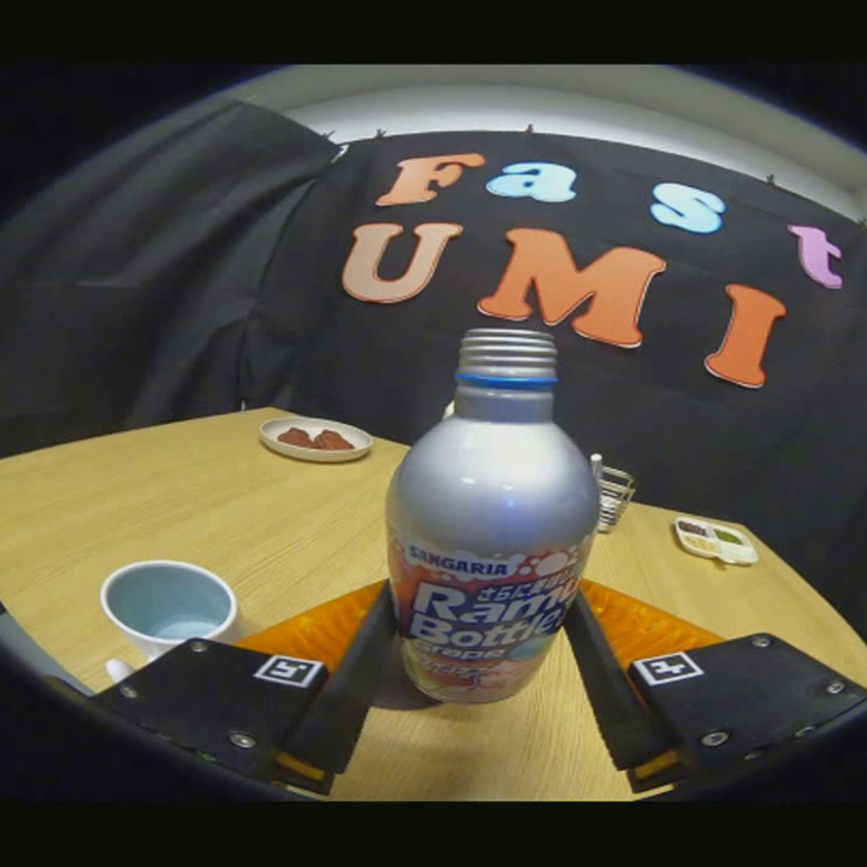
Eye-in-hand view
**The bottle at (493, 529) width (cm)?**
Approximately 6.1 cm.

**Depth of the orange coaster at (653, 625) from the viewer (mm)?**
Approximately 102 mm.

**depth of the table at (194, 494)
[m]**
Approximately 0.383 m.

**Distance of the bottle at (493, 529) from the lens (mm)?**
Approximately 96 mm.

